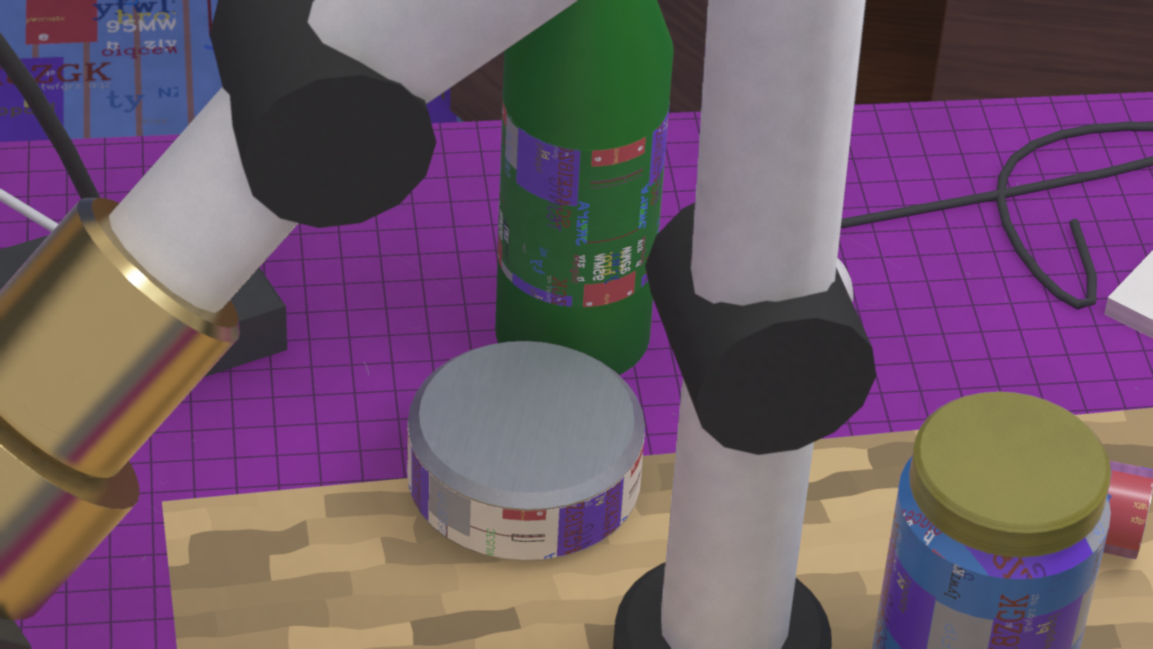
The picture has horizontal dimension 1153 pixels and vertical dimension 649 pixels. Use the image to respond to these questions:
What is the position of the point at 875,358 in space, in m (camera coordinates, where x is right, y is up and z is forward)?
(0.115, -0.013, 1.171)

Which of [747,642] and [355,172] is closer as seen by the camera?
[355,172]

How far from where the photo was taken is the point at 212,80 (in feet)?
8.692

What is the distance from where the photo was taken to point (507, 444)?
1079 millimetres

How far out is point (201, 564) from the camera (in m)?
1.078

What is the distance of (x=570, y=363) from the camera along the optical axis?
111.0cm

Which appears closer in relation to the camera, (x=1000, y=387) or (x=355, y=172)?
(x=355, y=172)

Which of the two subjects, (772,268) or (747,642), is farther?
(747,642)

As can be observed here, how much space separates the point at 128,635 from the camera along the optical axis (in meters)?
1.053

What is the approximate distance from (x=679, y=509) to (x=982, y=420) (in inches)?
3.97

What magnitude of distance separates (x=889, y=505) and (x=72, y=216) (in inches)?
14.18

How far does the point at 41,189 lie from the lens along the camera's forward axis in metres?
1.222

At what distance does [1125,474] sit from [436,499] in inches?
9.64

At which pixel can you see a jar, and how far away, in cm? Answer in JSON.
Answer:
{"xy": [996, 529], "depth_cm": 94.2}

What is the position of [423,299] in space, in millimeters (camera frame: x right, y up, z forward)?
(-59, 10, 1185)

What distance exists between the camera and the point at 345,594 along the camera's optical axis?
107.1cm

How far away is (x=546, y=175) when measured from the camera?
1087 millimetres

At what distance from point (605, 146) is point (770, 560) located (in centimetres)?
18.0
